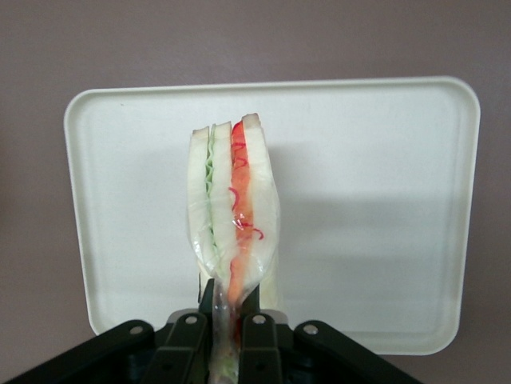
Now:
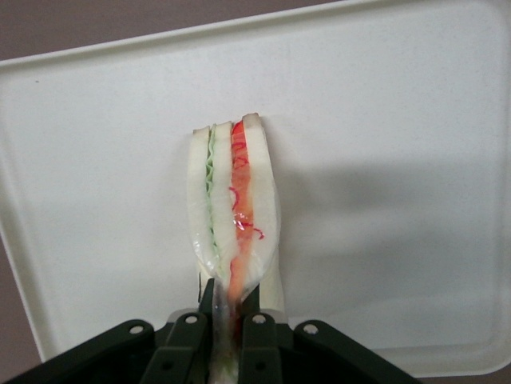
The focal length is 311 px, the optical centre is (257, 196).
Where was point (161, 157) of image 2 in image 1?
hidden
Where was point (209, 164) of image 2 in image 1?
moved
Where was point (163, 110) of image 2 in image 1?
hidden
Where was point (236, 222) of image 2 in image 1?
moved
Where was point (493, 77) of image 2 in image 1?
[447, 142]
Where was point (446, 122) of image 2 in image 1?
[414, 169]
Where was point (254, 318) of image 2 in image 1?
on the gripper
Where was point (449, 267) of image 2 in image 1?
[409, 273]
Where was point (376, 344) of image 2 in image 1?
[350, 327]
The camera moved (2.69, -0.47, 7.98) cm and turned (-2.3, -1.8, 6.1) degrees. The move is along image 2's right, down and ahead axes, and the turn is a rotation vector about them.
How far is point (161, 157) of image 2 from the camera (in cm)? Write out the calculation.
In image 1: hidden, so can't triangulate
Depth: about 22.4 cm
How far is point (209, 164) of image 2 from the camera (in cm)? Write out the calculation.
In image 1: it moved, so can't triangulate
Depth: about 17.9 cm
